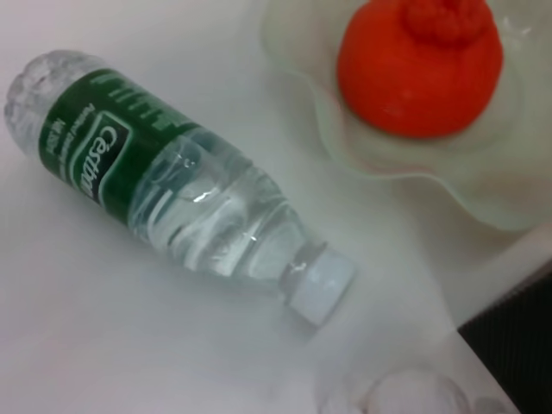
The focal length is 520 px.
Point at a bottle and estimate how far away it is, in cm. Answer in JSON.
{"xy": [173, 181], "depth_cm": 22.2}
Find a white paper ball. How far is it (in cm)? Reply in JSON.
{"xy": [414, 396], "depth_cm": 24.2}
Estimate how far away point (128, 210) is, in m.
0.228
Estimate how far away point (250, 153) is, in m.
0.293
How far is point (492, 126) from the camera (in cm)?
30.5
